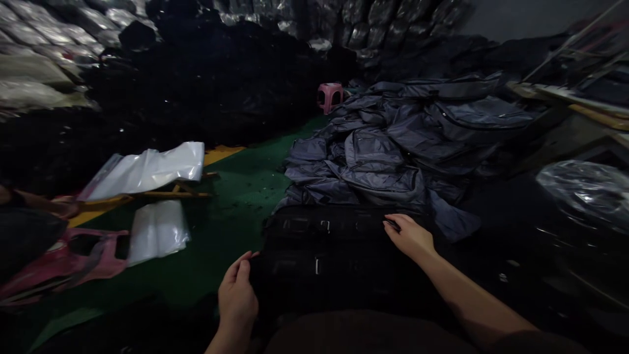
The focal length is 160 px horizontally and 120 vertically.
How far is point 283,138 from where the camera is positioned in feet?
5.297

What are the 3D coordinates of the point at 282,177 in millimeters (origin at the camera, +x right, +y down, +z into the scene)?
(-297, -12, 1252)

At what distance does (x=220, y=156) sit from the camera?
157.1 cm

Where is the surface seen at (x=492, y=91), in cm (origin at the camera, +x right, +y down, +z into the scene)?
(94.2, -62.8, 83.6)

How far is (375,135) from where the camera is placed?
113.6 centimetres

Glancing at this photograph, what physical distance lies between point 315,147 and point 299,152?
0.556ft

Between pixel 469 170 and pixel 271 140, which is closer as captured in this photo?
pixel 469 170

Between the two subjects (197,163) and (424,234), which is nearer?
(424,234)

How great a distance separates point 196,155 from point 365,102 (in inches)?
55.42

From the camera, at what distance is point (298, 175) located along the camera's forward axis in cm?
114.8

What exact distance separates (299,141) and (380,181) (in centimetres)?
101.2

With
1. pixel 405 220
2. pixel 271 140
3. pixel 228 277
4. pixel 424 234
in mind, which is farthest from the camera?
pixel 271 140

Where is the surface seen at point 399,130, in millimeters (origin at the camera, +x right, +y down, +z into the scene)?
(553, -439, 1064)

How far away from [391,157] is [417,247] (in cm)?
86.7

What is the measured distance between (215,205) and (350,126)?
1355 millimetres

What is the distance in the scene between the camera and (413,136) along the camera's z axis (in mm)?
1015

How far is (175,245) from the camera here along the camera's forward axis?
84.8cm

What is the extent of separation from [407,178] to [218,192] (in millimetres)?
1319

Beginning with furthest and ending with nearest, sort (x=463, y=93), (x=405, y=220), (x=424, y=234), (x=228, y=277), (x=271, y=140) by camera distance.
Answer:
(x=271, y=140), (x=463, y=93), (x=405, y=220), (x=424, y=234), (x=228, y=277)

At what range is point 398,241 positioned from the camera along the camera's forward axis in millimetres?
341

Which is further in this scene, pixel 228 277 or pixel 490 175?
pixel 490 175

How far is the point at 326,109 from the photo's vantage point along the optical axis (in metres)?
2.266

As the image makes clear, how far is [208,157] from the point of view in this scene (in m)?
1.579
